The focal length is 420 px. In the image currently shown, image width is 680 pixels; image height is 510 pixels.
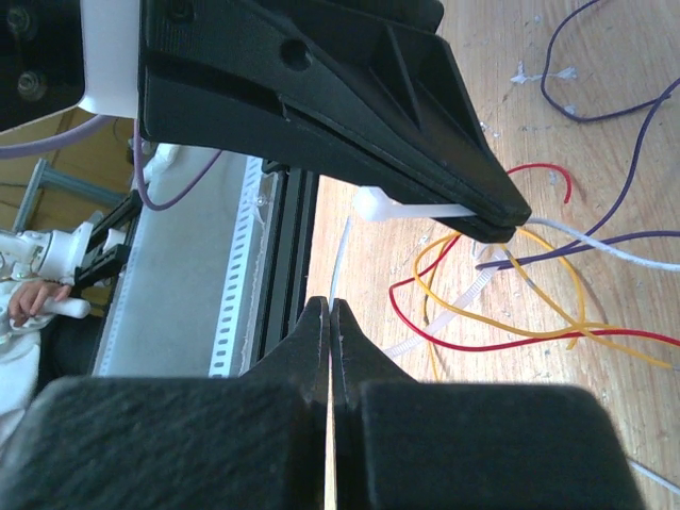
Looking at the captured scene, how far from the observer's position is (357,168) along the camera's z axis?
122mm

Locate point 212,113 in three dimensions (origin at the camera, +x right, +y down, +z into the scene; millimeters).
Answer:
(-37, -41, 122)

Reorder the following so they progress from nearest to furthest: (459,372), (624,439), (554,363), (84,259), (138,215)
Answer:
(624,439)
(554,363)
(459,372)
(138,215)
(84,259)

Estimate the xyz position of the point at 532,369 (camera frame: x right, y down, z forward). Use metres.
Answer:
(0.090, 0.054, 0.194)

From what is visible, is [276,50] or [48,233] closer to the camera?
[276,50]

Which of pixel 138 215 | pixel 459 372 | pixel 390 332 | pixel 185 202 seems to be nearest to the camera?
pixel 459 372

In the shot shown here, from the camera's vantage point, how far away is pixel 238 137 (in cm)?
12.7

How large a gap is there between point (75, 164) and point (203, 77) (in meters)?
3.43

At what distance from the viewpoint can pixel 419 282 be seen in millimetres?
250

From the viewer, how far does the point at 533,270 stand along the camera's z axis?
0.21 m

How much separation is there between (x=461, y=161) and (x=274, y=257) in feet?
0.96

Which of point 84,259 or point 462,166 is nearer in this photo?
point 462,166

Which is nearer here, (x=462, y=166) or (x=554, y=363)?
(x=462, y=166)

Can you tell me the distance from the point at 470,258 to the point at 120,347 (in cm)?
57.0

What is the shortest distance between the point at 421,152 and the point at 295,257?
26.4 cm

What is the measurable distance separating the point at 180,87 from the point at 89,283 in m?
0.91

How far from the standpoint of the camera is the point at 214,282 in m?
0.46

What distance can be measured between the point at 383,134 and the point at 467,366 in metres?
0.15

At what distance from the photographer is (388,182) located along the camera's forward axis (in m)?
0.12

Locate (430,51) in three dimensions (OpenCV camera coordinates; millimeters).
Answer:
(31, -70, 143)

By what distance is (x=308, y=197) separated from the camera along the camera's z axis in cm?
37.9

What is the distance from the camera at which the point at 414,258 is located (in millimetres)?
268

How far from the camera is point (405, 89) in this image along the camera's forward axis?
11.8 cm
